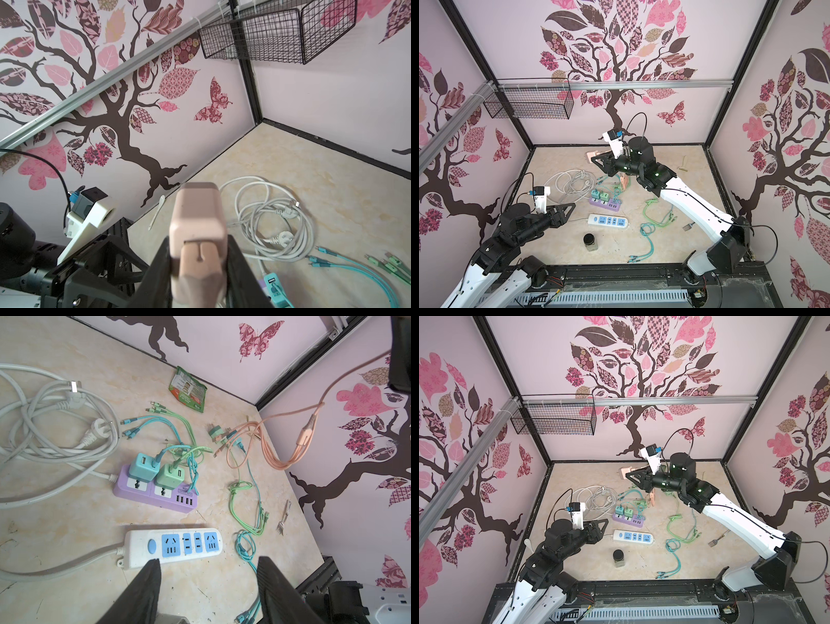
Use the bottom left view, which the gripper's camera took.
The green charger at (x=171, y=476) sits 22.8 cm from the gripper's fingertips.
The approach-axis offset between the TCP and the teal charger at (x=143, y=467) is 19.6 cm.
Measured left/right from the fingertips, the teal charger at (x=143, y=467) sits 10.0 cm left.
